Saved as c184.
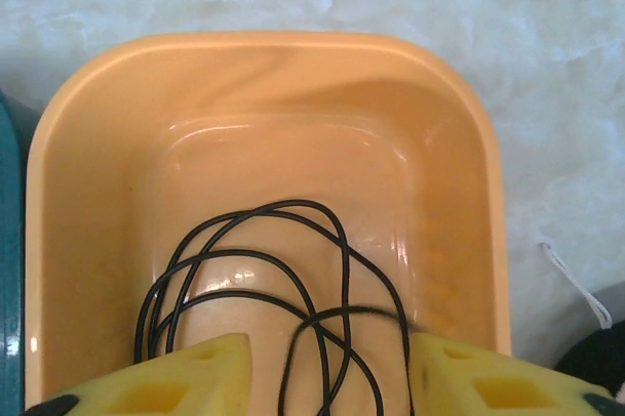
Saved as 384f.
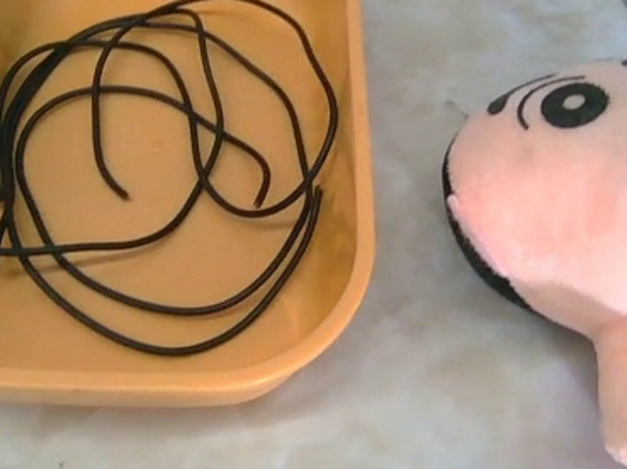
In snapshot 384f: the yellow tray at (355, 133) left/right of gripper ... Right
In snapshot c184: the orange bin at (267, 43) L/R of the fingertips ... Left
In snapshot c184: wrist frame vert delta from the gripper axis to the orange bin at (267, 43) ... Up: 61 mm
